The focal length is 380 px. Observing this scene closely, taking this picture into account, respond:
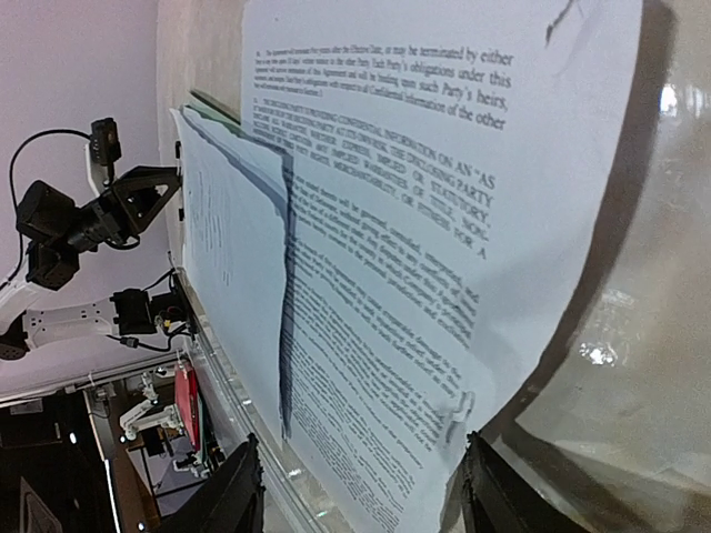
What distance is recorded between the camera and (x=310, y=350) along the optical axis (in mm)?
193

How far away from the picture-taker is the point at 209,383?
2.109 feet

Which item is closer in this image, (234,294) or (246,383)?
(234,294)

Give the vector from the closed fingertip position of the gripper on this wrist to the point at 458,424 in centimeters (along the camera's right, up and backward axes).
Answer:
(3.0, 0.3, -1.5)

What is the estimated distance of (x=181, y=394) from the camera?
1048mm

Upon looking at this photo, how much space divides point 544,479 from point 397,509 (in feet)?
0.316

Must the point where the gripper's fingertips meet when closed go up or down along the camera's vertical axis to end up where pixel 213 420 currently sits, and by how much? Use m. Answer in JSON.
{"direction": "down", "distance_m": 0.324}

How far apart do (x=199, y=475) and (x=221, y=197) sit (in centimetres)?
411.1

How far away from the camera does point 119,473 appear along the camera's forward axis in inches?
143.87

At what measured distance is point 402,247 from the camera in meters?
0.115

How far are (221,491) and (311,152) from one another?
0.127 meters

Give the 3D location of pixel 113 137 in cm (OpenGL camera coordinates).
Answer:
(-28.7, 15.1, -36.6)

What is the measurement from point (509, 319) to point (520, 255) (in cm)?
1.6

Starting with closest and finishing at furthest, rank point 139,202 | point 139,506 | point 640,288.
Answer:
point 640,288
point 139,202
point 139,506

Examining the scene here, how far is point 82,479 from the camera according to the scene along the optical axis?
337.3cm

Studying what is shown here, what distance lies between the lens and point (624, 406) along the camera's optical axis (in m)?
0.063

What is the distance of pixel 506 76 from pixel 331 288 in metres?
0.110

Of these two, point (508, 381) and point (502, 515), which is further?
point (508, 381)

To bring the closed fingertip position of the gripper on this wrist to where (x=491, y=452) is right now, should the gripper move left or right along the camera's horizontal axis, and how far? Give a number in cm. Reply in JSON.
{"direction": "right", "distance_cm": 3.1}

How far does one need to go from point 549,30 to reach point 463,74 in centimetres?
2.5

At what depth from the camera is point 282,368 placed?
0.777 feet

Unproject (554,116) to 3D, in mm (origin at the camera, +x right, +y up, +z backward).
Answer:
(40, 30, -66)

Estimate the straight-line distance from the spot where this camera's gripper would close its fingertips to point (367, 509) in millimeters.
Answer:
120

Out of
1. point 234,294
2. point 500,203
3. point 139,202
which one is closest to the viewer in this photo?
point 500,203

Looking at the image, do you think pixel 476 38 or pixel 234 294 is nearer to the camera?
pixel 476 38

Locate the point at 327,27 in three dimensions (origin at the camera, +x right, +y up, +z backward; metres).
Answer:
(-0.011, 0.090, -0.124)

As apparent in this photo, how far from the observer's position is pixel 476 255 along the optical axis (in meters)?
0.092
